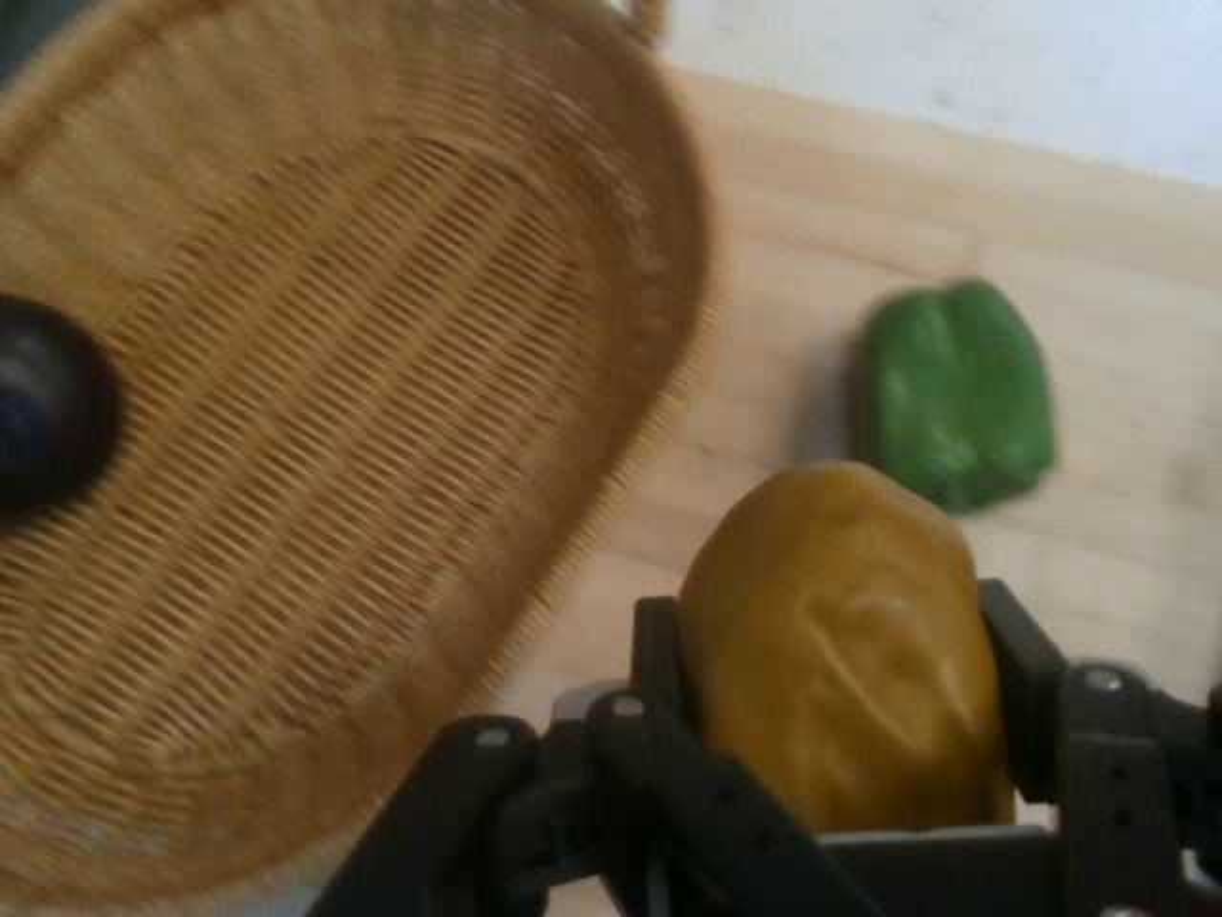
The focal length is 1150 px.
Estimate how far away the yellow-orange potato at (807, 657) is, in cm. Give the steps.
Physical size ≈ 4.1 cm
Edges: (688, 674), (986, 632)
Size in the image = sqrt((986 - 688)^2 + (674 - 632)^2) = 301 px
Distance = focal length * physical size / size in the image = 1150 * 4.1 / 301 = 15.7 cm
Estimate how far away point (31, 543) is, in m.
0.423
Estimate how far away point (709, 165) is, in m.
0.394
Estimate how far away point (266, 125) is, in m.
0.468
